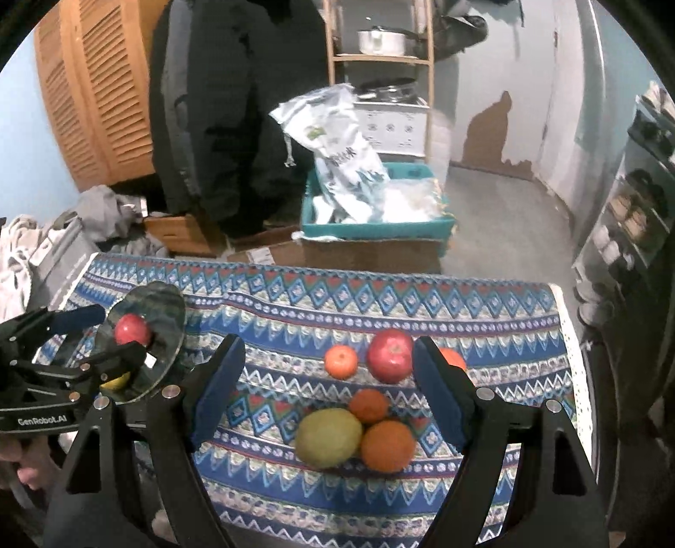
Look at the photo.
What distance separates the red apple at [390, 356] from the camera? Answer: About 30.2 cm
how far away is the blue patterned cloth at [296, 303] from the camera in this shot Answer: About 41.2 cm
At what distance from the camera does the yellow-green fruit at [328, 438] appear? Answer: About 23.3 cm
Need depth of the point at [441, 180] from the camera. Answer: About 112.8 cm
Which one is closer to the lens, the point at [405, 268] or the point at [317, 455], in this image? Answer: The point at [317, 455]
